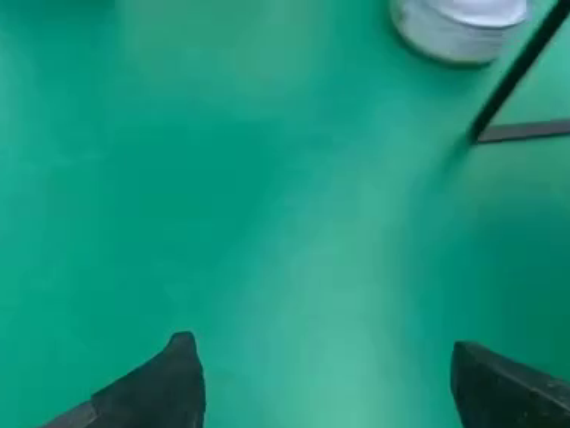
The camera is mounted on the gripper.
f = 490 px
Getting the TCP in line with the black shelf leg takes 10.5 centimeters to the right and 6.7 centimeters up.
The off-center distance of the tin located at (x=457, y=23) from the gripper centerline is 8.9 centimeters to the right.
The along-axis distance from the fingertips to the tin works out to 22.8 centimeters.
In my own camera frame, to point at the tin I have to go up.
